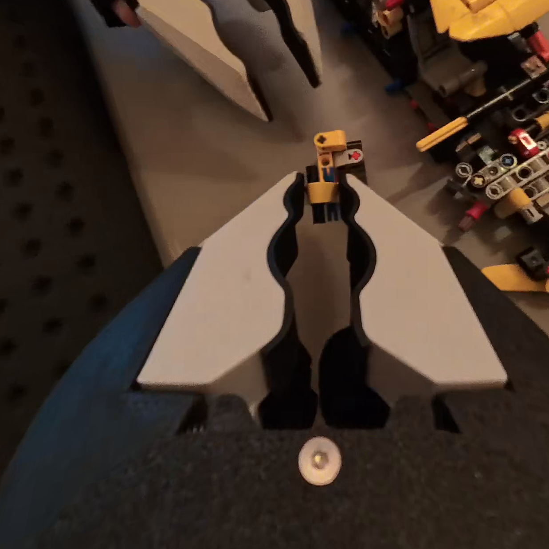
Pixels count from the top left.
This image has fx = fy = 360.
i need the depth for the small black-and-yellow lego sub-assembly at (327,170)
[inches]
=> 5.7
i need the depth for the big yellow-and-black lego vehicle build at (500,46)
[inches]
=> 5.4
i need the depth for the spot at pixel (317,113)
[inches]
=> 7.6
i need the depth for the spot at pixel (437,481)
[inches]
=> 2.0
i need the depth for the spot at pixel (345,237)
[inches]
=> 7.2
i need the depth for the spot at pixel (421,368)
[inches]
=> 2.6
